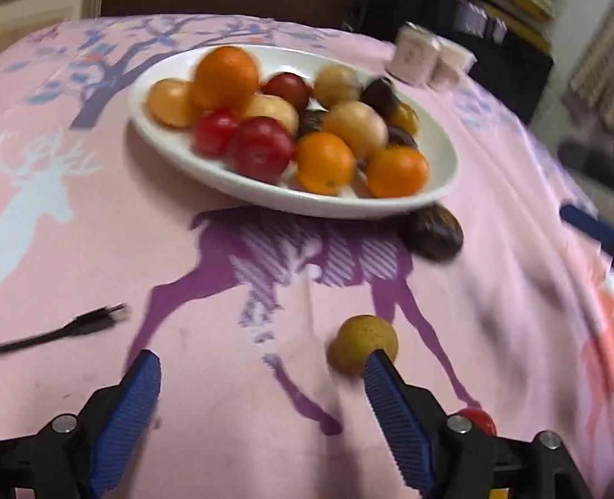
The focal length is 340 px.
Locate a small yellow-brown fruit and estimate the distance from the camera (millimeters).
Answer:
(359, 345), 141 millimeters

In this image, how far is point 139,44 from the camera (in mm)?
336

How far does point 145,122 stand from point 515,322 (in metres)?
0.27

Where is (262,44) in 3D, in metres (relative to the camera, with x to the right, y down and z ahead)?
(-0.053, -0.287, 0.413)

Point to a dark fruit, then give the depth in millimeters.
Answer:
[434, 233], 202 millimeters

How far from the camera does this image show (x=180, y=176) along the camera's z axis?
0.667 ft

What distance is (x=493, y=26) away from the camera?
166.2 centimetres

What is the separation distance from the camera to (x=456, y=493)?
52 millimetres

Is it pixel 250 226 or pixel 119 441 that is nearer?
pixel 119 441

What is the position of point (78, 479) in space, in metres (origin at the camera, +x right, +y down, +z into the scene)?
(-0.047, 0.049, 0.048)

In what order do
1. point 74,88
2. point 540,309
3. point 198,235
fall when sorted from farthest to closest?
point 74,88 → point 540,309 → point 198,235

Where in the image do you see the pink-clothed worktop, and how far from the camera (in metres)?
(35,403), 0.096 metres

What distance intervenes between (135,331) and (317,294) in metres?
0.09

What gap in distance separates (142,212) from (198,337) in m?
0.08

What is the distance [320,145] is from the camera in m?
0.19

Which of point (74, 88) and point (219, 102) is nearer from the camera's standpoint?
point (219, 102)

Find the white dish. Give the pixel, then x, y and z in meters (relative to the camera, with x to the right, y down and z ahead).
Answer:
(212, 175), at (-0.045, -0.036, 0.159)

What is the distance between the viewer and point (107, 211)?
0.17 m

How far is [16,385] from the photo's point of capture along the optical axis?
96 mm

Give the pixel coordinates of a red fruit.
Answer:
(479,418)

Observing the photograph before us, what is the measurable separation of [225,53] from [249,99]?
35 mm

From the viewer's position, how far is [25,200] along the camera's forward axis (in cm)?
15.5
